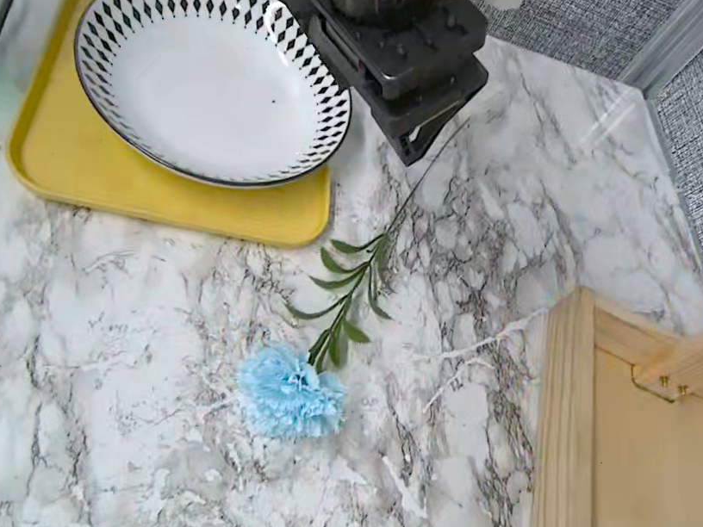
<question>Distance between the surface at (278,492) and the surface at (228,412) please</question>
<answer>5.9 centimetres</answer>
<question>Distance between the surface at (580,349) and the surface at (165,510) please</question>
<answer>32.0 centimetres</answer>
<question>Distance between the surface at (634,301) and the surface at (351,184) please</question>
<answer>32.3 centimetres</answer>
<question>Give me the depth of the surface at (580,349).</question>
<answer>45.3 centimetres</answer>
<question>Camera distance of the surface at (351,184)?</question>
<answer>52.7 centimetres</answer>
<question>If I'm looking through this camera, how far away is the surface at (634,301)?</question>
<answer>58.3 centimetres</answer>
